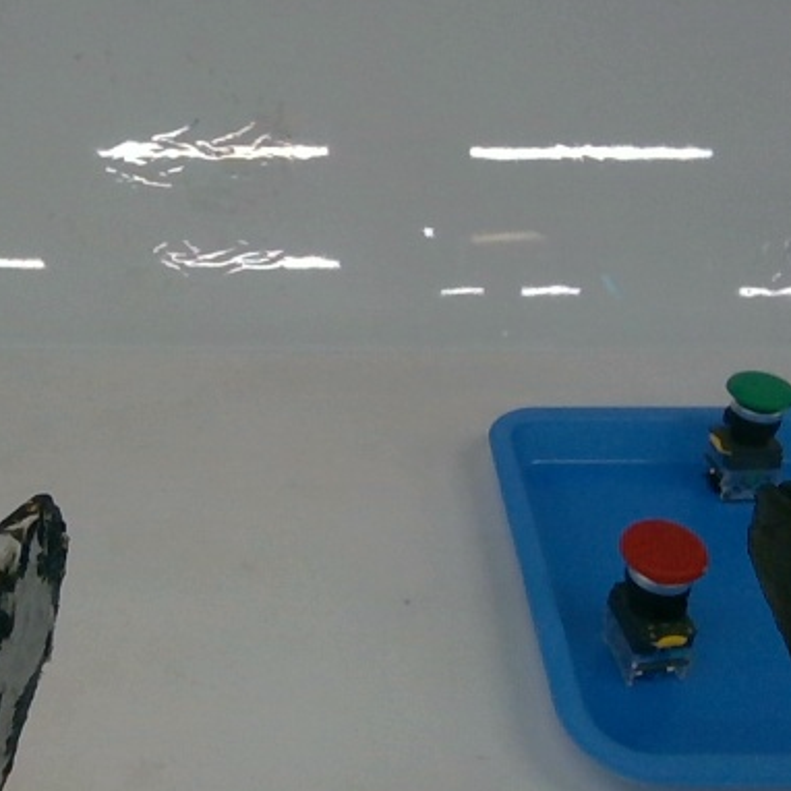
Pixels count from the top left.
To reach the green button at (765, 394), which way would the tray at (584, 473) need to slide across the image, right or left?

right

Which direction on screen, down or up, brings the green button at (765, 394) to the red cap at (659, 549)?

down

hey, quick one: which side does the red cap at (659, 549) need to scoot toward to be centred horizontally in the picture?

left

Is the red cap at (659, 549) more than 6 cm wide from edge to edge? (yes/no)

no

